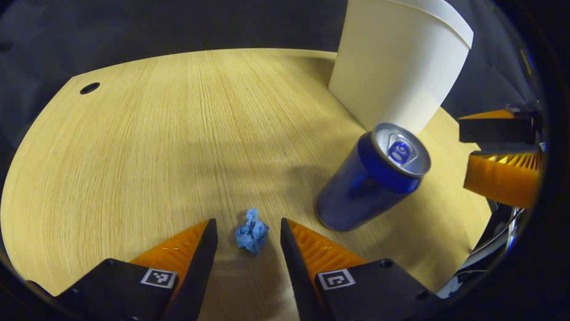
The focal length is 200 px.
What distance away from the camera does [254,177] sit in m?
0.221

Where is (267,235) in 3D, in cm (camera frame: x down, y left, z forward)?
(8.4, 1.4, 17.9)

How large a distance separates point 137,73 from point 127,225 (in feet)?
1.224

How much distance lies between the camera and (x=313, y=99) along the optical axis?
346 mm

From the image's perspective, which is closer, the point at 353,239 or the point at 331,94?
the point at 353,239

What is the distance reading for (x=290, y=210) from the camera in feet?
0.671

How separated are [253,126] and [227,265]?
0.205 meters

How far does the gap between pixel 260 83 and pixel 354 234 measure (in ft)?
1.066

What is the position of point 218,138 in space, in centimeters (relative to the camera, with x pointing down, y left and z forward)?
(-3.2, 8.6, 24.4)

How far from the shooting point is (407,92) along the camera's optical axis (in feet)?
0.769

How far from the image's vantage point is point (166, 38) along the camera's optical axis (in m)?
0.330

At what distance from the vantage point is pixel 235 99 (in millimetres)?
302

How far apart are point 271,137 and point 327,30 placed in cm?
48.4

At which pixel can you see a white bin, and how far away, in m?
[398, 63], 0.214 m

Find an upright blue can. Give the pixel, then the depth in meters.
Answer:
[370,176], 0.133 meters

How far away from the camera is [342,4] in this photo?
37.9 cm

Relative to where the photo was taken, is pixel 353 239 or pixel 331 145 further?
pixel 331 145

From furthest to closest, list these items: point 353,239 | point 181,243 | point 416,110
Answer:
point 416,110 > point 353,239 > point 181,243

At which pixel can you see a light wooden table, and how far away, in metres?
[153, 124], 0.233 metres

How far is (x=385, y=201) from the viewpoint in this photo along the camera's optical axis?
0.139 metres
